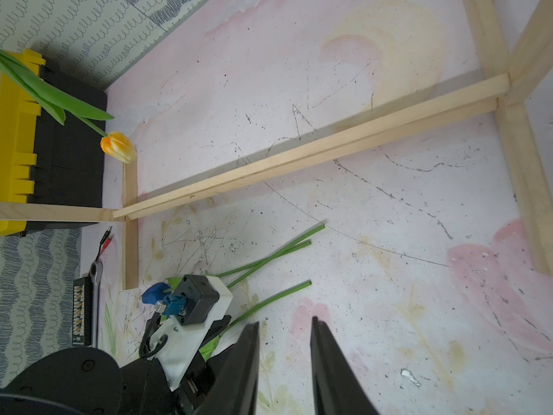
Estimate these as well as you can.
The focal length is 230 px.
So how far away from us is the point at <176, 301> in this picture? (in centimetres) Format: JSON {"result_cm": 22.4}
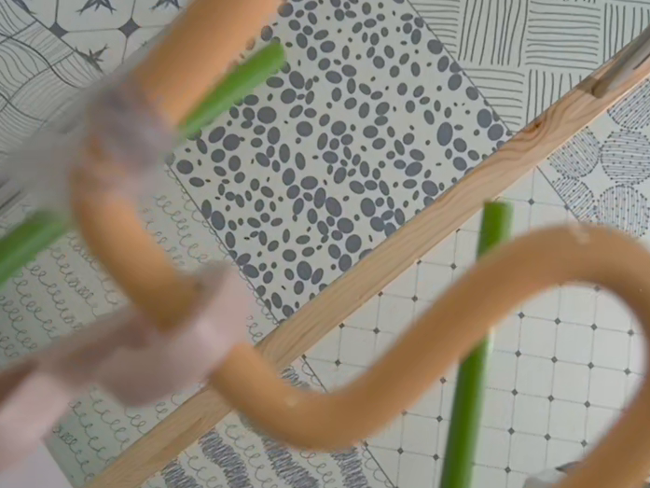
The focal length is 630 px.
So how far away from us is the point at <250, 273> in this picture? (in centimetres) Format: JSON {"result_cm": 75.0}
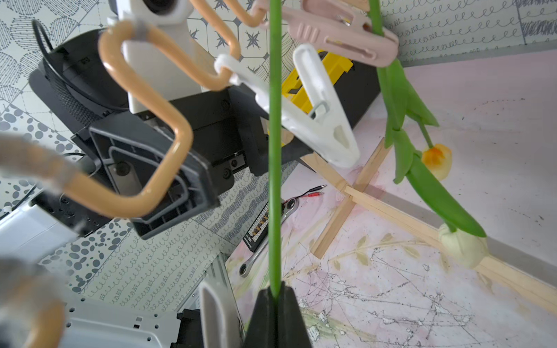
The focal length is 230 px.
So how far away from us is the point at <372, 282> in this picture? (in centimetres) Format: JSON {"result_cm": 37.6}
